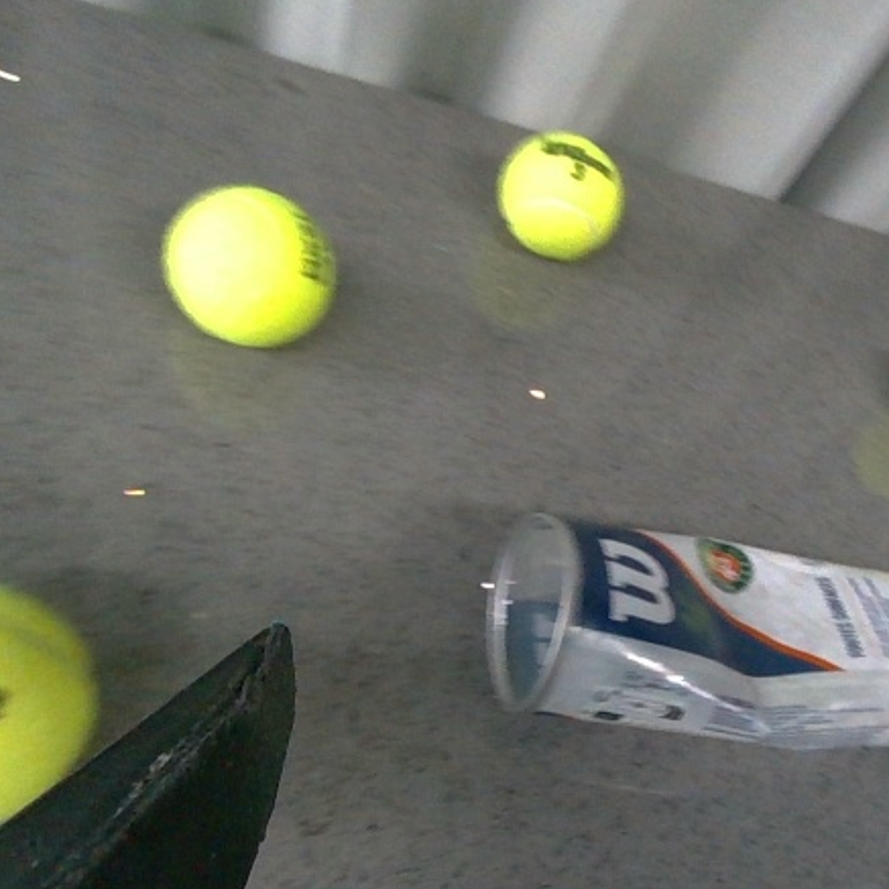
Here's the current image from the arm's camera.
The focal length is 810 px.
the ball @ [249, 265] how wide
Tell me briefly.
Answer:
The physical width of the ball @ [249, 265] comes out to 7.1 cm.
